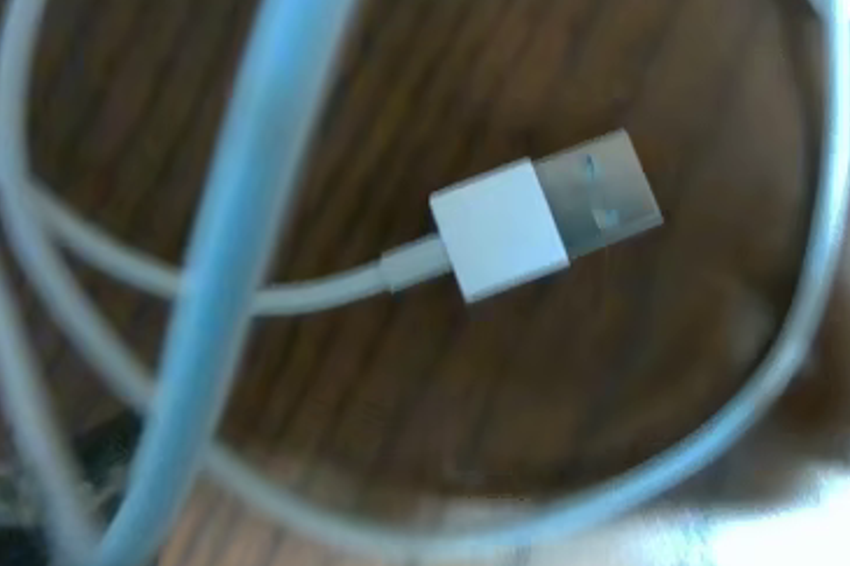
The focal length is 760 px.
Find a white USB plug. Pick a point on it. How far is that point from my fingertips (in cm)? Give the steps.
Where the fingertips would meet: at (522, 492), depth ≈ 9.5 cm
White USB plug: at (548, 208), depth ≈ 9.4 cm
Ahead = object depth - fingertip depth = 9.4 - 9.5 = -0.1 cm
Right of the fingertips ≈ 0.3 cm
Down from the fingertips ≈ -3.6 cm
Distance = √(ahead² + right² + down²) = √((-0.1)² + 0.3² + (-3.6)²) = 3.6 cm
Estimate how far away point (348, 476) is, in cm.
10.2
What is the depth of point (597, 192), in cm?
9.7
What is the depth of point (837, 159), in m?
0.097
